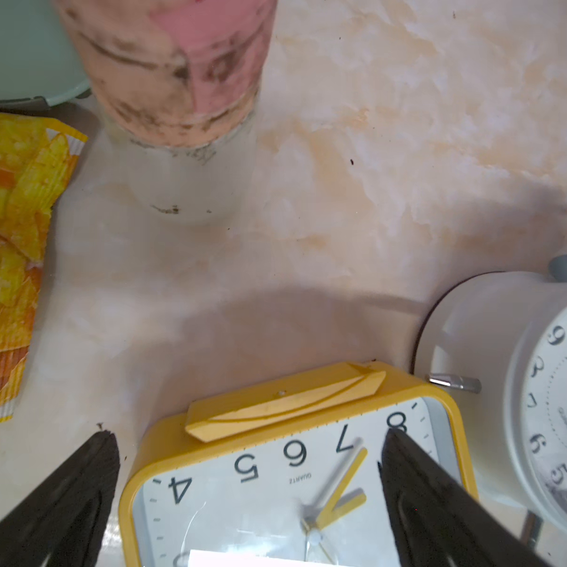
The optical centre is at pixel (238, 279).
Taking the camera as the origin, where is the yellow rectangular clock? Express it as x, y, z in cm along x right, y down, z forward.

(0.5, 8.4, 13.9)

